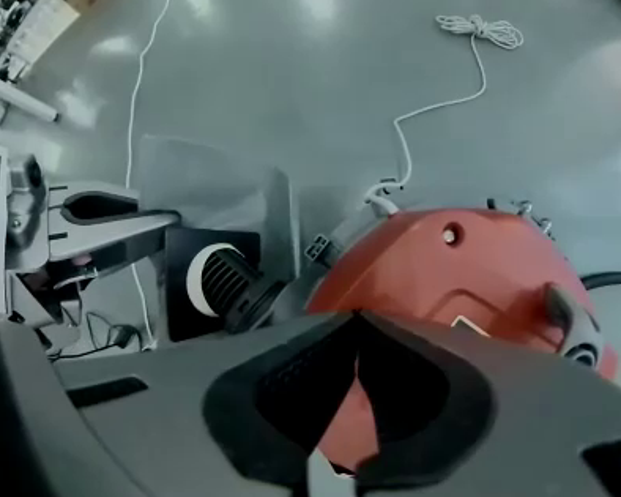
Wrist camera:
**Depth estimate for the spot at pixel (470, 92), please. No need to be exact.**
18 in

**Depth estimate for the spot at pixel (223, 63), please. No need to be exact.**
24 in

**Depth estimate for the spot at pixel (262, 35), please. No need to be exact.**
23 in

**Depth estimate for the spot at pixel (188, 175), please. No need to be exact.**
8 in

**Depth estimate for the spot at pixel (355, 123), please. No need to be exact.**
20 in

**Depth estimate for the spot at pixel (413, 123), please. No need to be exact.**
19 in

